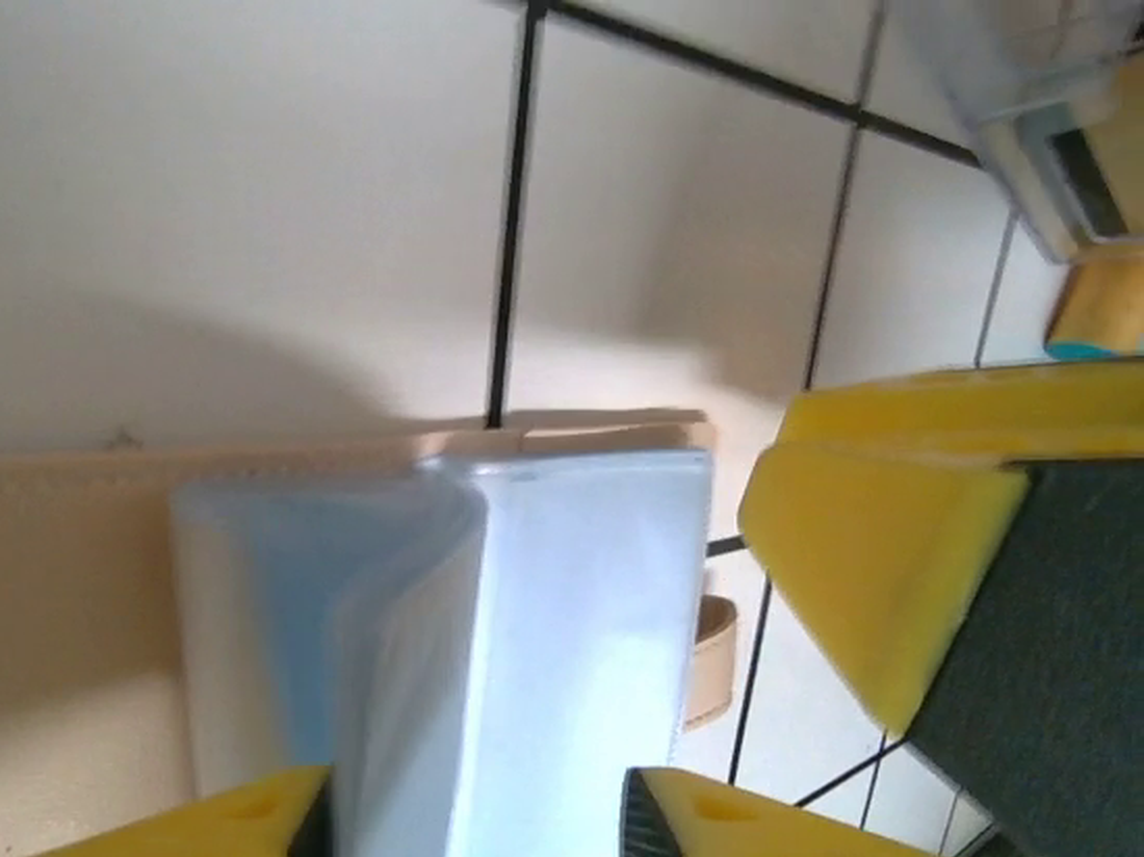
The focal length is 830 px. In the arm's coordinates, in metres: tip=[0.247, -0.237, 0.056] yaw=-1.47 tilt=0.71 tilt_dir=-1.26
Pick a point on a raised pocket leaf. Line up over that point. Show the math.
Raised pocket leaf: at (404, 749)
Going straight down, the gripper lands at: (404, 739)
Error right in the image ~ 0.001 m
Error up in the image ~ -0.002 m
Image right, in the arm's axes = (cos(yaw), sin(yaw)) = (cos(-1.47), sin(-1.47)) = (0.101, -0.995)
Image up, in the arm's axes = (-sin(yaw), cos(yaw)) = (0.995, 0.101)
Move = error right * image right + error up * image up = 0.001 * (0.101, -0.995) + (-0.002) * (0.995, 0.101) = (-0.002, -0.001) m
New position = tip + move = (0.247, -0.237) + (-0.002, -0.001) = (0.245, -0.238) m
Length of the move = sqrt((-0.002)**2 + (-0.001)**2) = 0.002 m
Lined up to begin with (within 0.02 m)? 0.002 < 0.02, so yes
